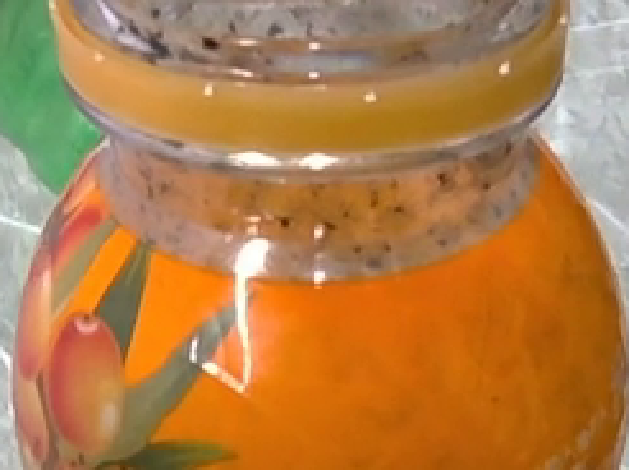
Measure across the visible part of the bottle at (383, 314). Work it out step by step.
True size ≈ 5.3 cm
Opposite edges: (21, 314), (620, 314)
Size in the image = 620 - 21 = 599 px
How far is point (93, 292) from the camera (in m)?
0.079
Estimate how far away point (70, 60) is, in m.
0.072
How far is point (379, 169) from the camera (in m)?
0.069
